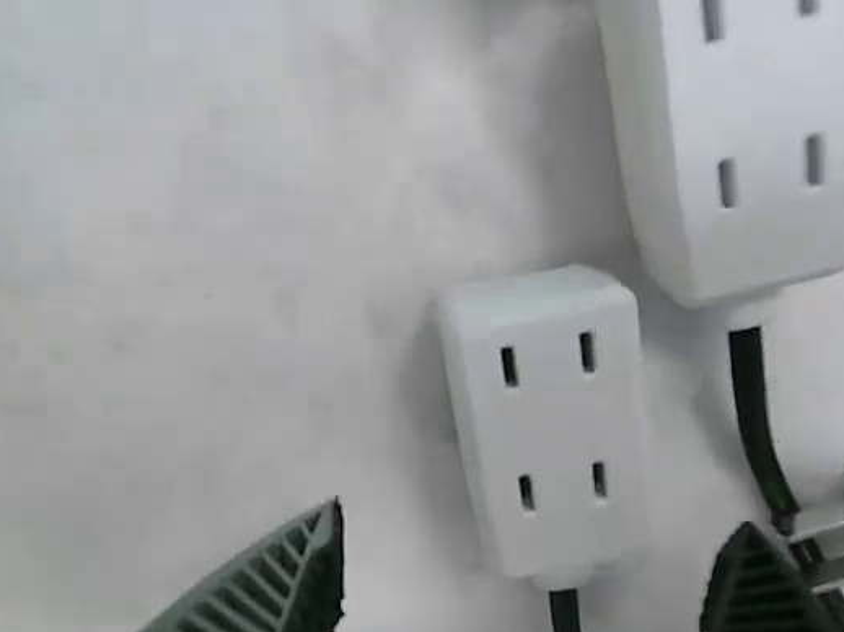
Question: If I nudge the bigger outlet block at (729, 132) away from the white two-socket outlet block at (551, 424), which way does it travel in the photo, right or left?
Answer: right

Question: In image terms, which way, right or left, should the gripper shift to go from the white two-socket outlet block at (551, 424) over to the bigger outlet block at (729, 132)?
Answer: right

